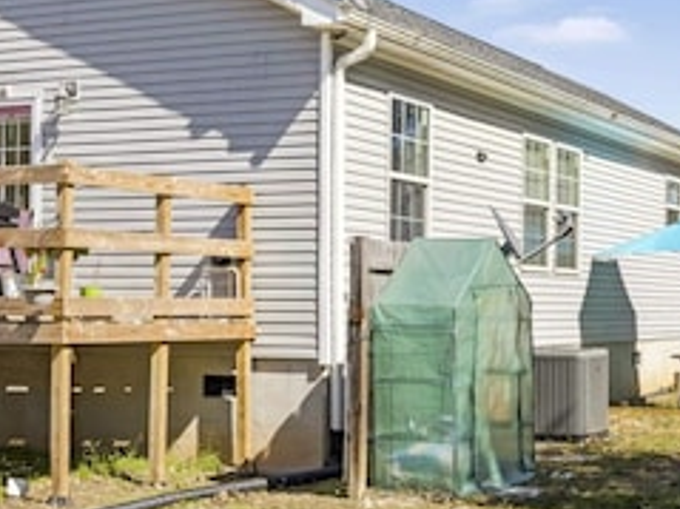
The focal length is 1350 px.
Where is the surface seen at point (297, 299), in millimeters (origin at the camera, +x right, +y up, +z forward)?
(-337, -370, 11022)

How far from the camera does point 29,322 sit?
9.44 meters

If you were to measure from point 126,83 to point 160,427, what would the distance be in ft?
10.8

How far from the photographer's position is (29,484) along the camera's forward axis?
9910 millimetres

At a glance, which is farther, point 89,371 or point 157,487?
point 89,371

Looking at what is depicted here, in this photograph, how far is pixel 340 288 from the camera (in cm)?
1095

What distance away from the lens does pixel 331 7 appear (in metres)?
10.5

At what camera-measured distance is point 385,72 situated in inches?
460

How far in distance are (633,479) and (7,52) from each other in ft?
21.9

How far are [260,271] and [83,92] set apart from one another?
239cm

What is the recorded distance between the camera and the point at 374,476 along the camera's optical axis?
9.90 meters

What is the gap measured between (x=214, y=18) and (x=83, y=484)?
3.97 metres

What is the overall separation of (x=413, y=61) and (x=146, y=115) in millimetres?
2349

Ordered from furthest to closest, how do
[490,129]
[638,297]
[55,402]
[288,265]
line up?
1. [638,297]
2. [490,129]
3. [288,265]
4. [55,402]

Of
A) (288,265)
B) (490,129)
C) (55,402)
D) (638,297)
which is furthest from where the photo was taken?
(638,297)

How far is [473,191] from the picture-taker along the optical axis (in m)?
13.4

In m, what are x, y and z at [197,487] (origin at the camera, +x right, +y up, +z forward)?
(-1.01, -1.68, 9.81)

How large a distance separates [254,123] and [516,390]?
10.0 feet

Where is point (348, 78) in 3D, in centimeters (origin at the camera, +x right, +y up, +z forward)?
(8, 144, 1111)

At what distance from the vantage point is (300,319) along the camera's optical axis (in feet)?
36.1

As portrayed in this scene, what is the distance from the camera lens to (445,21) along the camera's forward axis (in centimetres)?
1903

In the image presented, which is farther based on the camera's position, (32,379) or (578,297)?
(578,297)

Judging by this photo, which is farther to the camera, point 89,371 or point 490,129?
point 490,129
